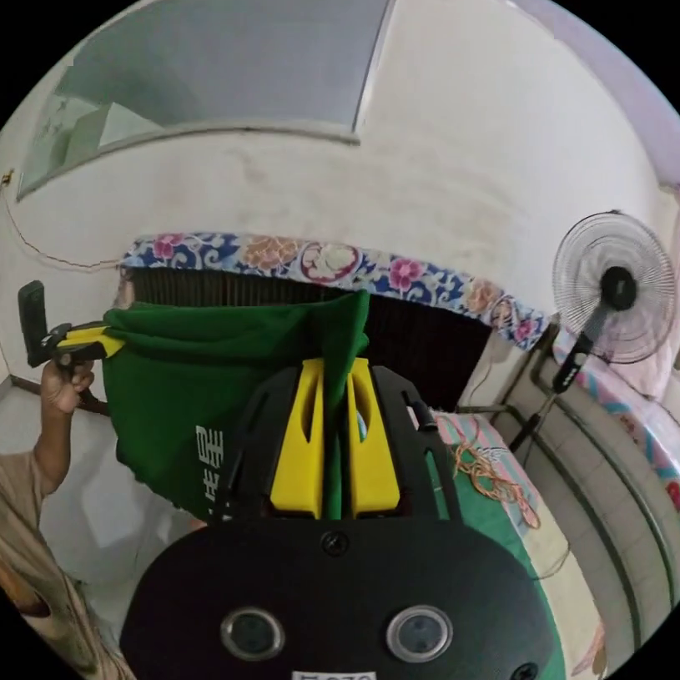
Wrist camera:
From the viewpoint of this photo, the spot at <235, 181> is 81.5 cm away.
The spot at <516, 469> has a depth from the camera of 79.3 cm.
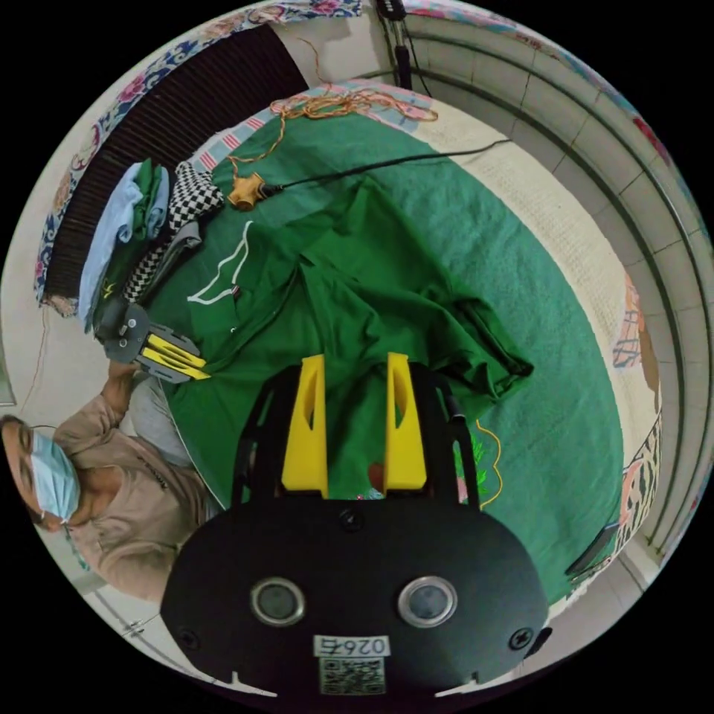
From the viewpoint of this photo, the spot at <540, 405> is 30.1 cm away.
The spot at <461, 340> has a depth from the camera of 29.6 cm.
